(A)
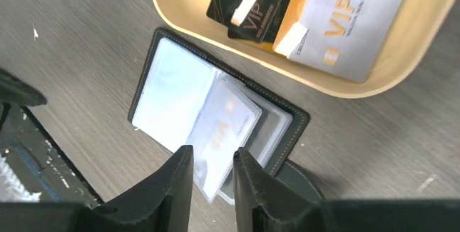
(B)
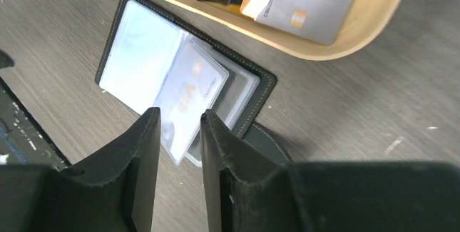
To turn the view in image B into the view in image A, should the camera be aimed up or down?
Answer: up
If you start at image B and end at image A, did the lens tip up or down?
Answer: up
